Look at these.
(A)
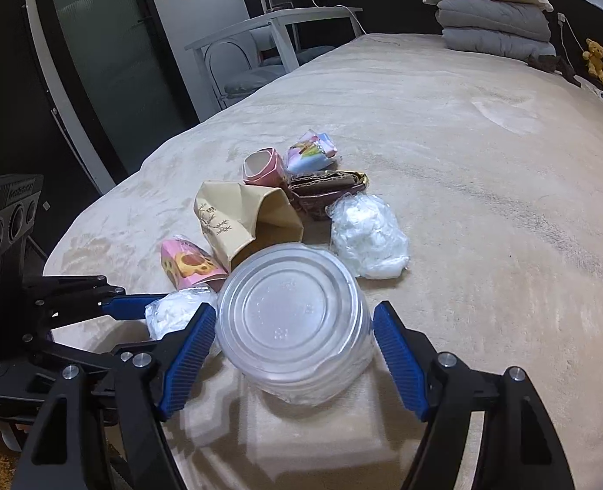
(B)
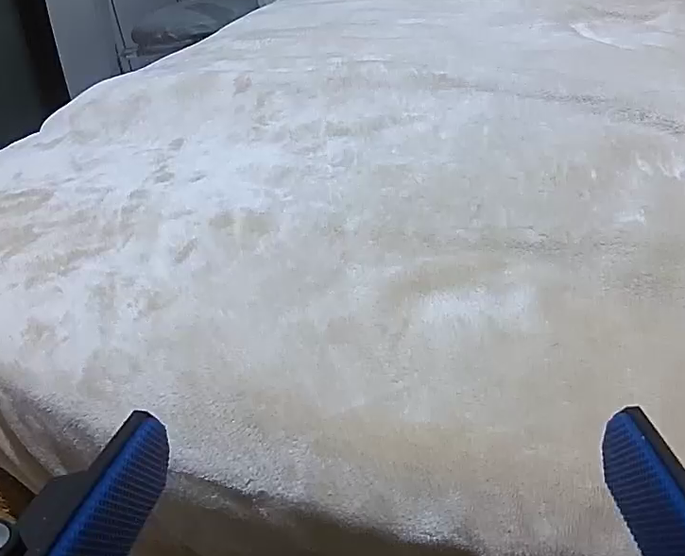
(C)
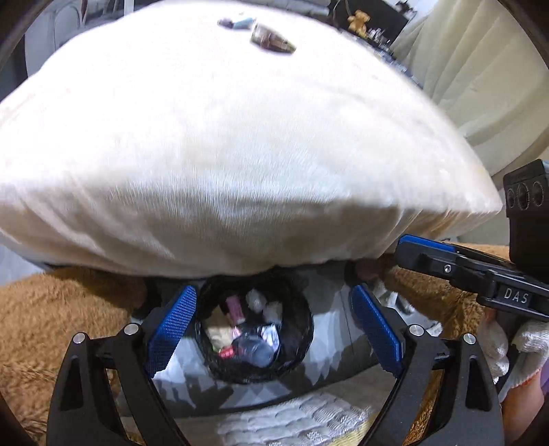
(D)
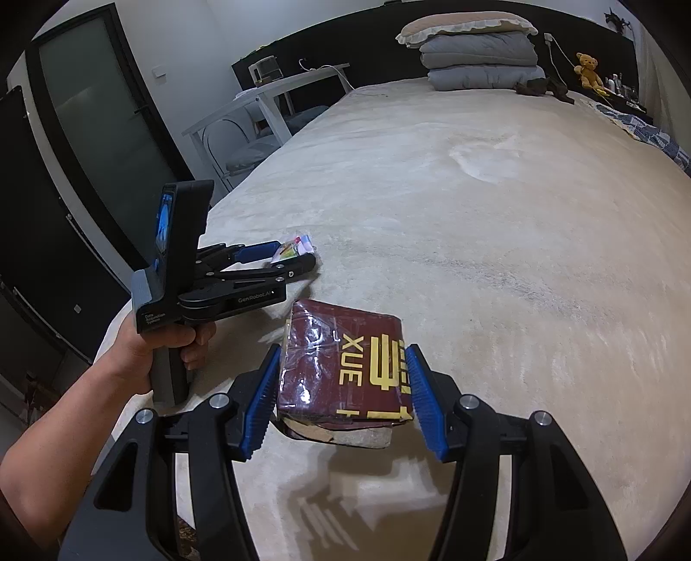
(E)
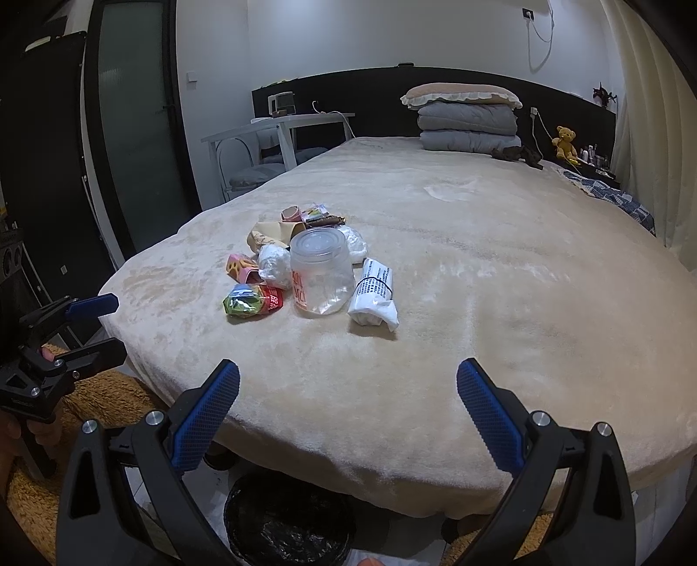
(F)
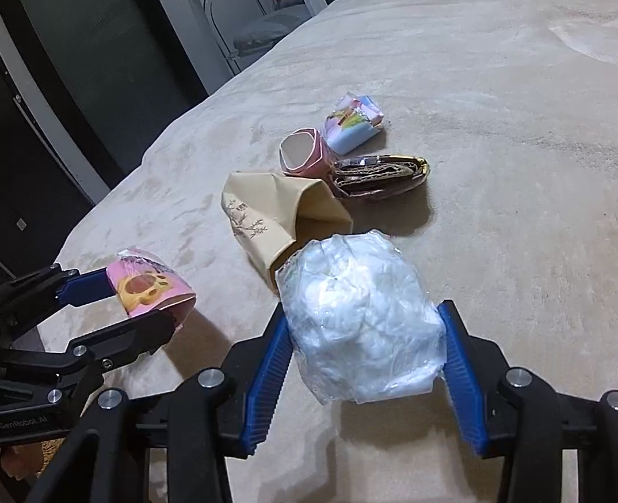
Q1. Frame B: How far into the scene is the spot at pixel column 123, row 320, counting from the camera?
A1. The camera is 11.2 inches from the spot at pixel column 123, row 320.

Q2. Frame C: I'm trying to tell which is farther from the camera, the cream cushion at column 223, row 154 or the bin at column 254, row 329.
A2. The bin sits farther back.

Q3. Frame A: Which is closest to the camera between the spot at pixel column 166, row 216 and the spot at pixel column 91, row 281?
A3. The spot at pixel column 91, row 281, it seems.

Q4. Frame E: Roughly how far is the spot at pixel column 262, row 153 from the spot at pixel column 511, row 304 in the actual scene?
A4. About 81.9 inches, straight-line.

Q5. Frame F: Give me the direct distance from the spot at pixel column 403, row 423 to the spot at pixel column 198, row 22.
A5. Close to 56.2 inches.

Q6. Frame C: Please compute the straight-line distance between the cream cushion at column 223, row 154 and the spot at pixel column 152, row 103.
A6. About 2.7 inches.

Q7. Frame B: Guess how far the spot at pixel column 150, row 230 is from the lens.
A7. That's 13.5 inches.

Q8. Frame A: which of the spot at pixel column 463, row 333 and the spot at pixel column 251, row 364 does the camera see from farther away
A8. I think the spot at pixel column 463, row 333.

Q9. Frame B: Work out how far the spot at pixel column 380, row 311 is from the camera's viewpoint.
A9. Roughly 10.6 inches.

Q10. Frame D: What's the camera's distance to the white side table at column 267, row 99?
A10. It's 32.3 inches away.

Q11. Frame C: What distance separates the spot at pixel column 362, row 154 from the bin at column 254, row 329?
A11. Best guess: 18.2 inches.

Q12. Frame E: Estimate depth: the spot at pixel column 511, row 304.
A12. The depth is 10.0 inches.

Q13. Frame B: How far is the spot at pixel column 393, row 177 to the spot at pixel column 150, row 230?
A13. 6.1 inches

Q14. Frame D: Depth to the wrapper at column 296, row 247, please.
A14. The wrapper at column 296, row 247 sits about 10.8 inches away.

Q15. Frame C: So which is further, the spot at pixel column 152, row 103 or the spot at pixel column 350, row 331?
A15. The spot at pixel column 350, row 331, by depth.

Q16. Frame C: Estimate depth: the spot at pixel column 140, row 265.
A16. Its depth is about 6.4 inches.

